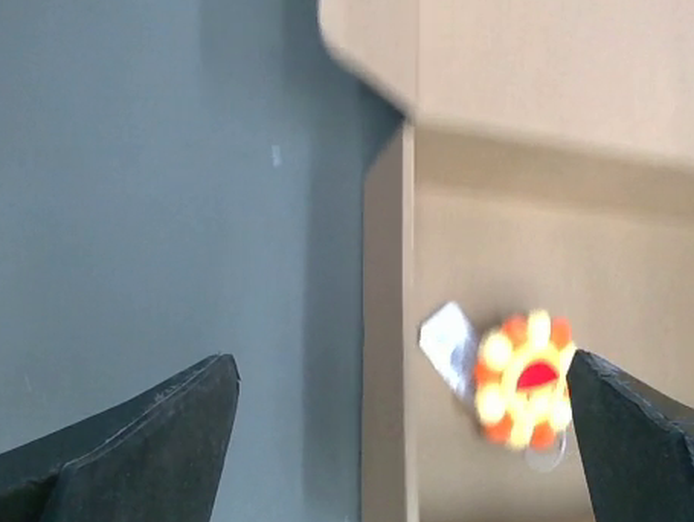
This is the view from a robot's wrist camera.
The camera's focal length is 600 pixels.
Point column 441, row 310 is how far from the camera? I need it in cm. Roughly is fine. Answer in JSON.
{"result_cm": 30}
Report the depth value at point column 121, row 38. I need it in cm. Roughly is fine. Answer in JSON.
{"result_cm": 29}
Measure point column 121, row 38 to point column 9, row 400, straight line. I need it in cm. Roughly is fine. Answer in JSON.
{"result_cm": 17}
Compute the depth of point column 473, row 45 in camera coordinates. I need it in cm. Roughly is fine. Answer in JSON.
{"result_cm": 27}
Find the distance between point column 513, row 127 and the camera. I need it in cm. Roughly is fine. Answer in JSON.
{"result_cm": 27}
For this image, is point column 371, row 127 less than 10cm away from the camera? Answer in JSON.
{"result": false}
